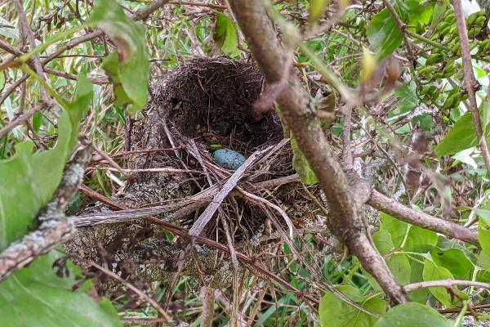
The bird nest measures 17.2 cm across.
The real width of the blue egg at [229, 159] is roughly 1.9 cm.
Along the camera's viewing axis, the bird nest is 69.8 cm out.
The object referred to as the blue egg at [229, 159] is roughly 3.1 cm long.
